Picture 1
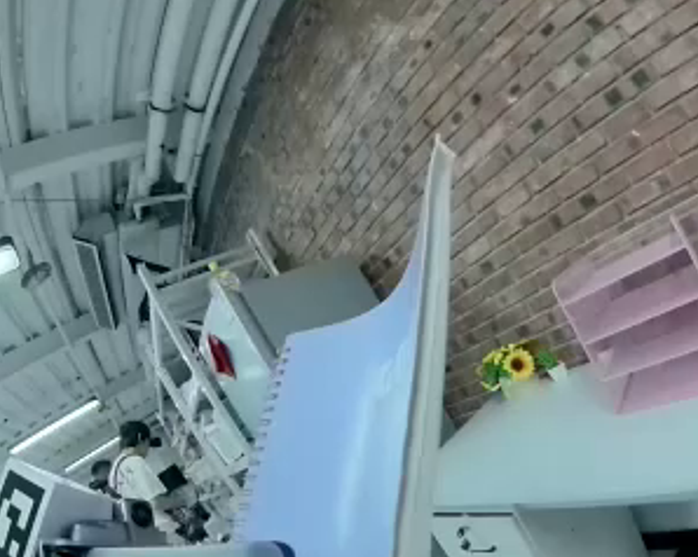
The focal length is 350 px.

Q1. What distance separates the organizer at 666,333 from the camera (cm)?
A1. 50.1

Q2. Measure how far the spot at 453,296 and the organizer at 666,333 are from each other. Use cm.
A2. 73.5

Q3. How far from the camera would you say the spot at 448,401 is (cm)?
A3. 132.2

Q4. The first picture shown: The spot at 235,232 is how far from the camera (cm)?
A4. 227.2

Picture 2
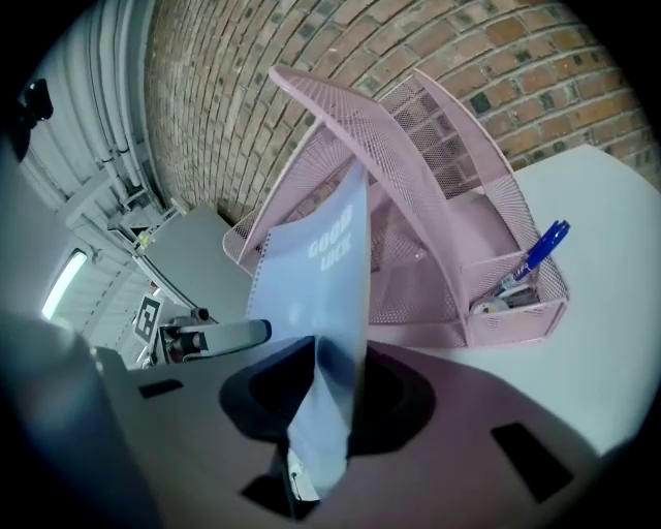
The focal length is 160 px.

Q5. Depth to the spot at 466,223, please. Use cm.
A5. 24.7

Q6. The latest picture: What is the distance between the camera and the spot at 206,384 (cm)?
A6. 3.8

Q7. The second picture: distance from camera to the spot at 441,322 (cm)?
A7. 11.2

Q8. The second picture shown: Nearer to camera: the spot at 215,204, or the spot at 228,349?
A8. spot at 228,349

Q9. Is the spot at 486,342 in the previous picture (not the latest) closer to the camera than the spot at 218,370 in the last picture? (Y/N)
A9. N

